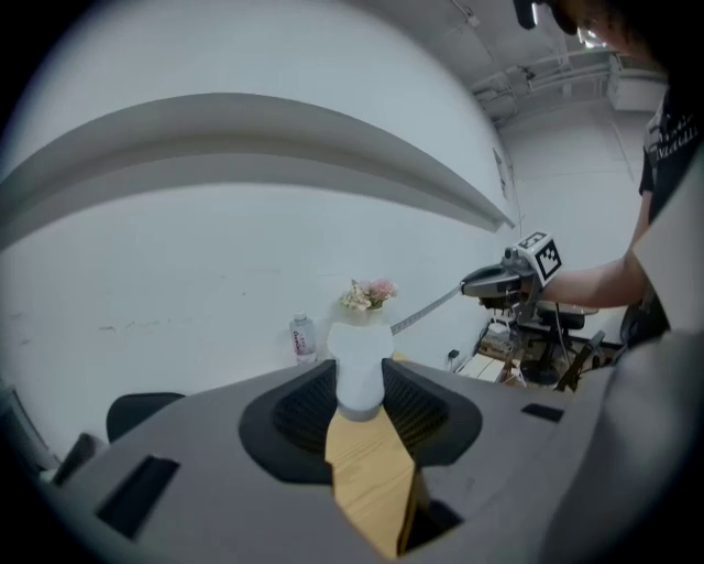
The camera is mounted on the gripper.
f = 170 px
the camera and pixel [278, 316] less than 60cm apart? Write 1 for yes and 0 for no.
1
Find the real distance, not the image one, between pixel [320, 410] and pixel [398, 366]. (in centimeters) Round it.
6cm
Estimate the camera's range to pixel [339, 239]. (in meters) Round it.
0.53m
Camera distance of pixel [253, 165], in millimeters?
367mm
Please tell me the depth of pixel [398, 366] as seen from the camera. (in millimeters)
99mm
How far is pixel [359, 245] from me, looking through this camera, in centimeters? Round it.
58cm
